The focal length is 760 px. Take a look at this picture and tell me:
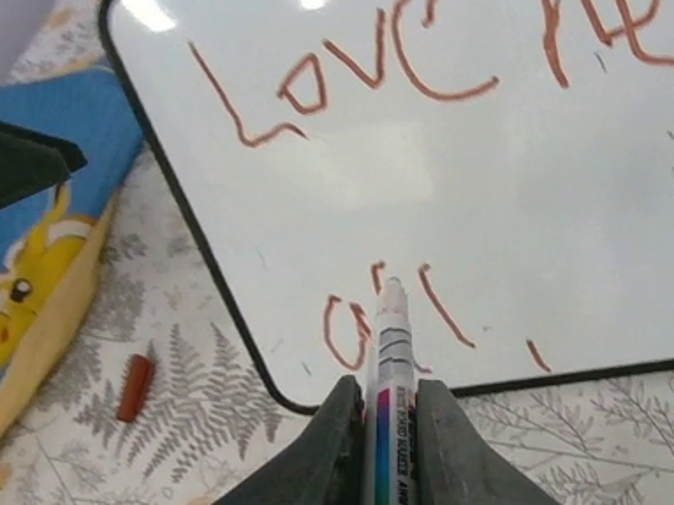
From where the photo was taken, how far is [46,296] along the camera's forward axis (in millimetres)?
539

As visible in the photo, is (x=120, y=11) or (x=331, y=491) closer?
(x=331, y=491)

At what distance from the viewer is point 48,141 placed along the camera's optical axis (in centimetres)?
32.0

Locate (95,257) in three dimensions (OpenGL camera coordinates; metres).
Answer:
(-0.167, -0.005, -0.548)

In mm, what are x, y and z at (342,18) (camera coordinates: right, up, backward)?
(3, 85, -286)

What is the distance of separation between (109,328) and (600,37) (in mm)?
376

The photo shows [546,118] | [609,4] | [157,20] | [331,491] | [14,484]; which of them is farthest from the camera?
[14,484]

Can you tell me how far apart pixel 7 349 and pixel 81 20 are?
38.4cm

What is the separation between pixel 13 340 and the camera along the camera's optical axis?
530mm

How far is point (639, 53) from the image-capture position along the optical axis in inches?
9.88

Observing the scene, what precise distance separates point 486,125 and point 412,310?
8.8 cm

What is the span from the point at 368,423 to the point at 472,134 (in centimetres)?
17.7

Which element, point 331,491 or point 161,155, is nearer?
point 331,491

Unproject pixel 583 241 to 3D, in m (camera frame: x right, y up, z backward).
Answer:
(0.094, 0.004, -0.284)

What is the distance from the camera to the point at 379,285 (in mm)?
328

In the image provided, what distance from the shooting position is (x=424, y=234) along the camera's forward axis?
0.31 metres

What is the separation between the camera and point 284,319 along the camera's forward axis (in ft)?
1.17

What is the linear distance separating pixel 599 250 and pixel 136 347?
0.32 metres

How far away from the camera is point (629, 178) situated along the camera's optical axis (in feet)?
0.88

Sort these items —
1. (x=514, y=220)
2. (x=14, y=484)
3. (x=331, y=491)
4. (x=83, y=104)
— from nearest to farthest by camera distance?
1. (x=331, y=491)
2. (x=514, y=220)
3. (x=14, y=484)
4. (x=83, y=104)

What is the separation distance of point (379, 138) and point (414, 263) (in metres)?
0.05

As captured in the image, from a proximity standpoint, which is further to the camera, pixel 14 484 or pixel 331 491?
pixel 14 484

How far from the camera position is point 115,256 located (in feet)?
1.82
